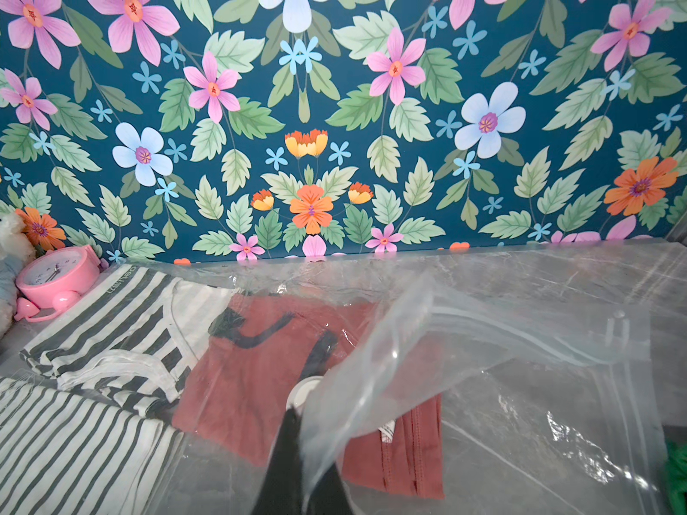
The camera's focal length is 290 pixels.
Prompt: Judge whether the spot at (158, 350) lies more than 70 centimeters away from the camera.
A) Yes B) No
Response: B

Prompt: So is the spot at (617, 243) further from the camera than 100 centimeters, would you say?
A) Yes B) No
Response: B

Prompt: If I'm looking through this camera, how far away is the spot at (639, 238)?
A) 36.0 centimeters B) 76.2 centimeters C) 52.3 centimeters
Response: C

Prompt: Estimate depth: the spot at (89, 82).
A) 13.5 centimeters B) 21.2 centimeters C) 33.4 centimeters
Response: C

